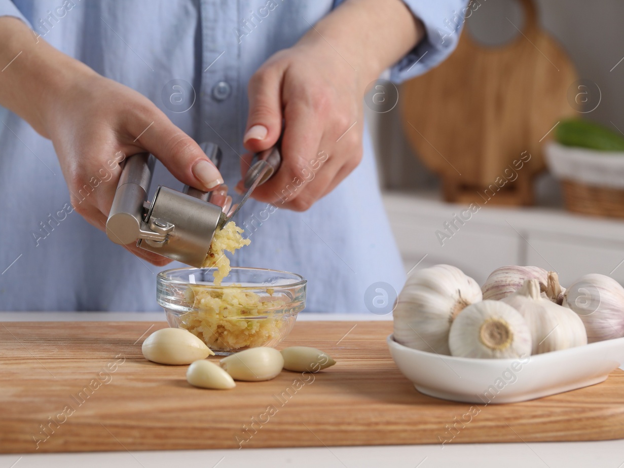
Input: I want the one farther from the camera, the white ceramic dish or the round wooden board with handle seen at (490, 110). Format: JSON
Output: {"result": "round wooden board with handle"}
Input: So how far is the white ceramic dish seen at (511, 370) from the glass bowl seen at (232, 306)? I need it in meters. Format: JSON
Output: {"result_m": 0.206}
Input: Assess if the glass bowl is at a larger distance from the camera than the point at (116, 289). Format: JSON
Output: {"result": false}
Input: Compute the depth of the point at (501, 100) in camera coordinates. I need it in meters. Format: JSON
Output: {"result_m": 1.710}
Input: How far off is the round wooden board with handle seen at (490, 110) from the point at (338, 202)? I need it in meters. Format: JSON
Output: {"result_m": 0.754}
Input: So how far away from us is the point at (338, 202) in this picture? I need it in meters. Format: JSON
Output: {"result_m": 1.018}
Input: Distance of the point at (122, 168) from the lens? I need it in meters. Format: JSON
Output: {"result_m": 0.801}
